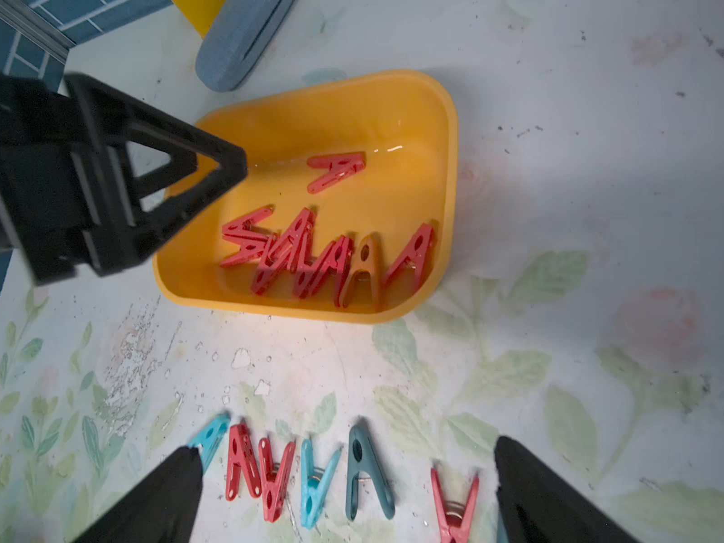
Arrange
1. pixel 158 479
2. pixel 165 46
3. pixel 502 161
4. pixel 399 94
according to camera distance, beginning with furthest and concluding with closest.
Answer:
pixel 165 46 > pixel 502 161 > pixel 399 94 > pixel 158 479

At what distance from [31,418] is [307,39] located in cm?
55.3

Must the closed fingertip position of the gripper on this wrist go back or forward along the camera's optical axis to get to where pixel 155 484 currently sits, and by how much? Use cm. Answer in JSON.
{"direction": "back", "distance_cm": 1.9}

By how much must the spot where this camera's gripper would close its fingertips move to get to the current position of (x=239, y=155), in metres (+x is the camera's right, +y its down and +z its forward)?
(-0.059, -0.111, 0.066)

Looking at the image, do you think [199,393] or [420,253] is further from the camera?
[199,393]

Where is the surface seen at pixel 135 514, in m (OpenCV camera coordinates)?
(-0.054, 0.054, 0.067)

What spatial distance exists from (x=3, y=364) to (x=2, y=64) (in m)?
0.460

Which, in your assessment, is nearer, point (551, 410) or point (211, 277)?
point (551, 410)

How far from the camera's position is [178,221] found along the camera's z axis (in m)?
0.140

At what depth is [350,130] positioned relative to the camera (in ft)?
0.907

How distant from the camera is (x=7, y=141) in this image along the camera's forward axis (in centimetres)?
9.5

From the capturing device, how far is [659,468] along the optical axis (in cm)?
18.6

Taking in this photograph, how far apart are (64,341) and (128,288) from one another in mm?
124

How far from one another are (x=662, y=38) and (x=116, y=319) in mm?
557

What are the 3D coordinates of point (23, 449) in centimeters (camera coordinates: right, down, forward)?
(-42.7, 20.8, 34.5)

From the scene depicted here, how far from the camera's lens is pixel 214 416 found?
0.276 m

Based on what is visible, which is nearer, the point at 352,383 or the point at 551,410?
the point at 551,410

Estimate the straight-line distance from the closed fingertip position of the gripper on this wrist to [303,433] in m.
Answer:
0.177

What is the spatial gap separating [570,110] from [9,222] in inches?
12.98

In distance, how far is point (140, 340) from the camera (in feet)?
1.064

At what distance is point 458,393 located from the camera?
22.3cm

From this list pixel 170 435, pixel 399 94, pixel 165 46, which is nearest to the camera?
pixel 399 94

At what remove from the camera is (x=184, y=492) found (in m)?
0.084

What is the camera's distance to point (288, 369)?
26.5cm

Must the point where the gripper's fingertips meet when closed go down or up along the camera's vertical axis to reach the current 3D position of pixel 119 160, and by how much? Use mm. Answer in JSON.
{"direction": "up", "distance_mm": 93}

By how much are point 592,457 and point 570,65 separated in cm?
26.1

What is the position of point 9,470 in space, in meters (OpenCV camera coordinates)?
(-0.447, 0.234, 0.345)
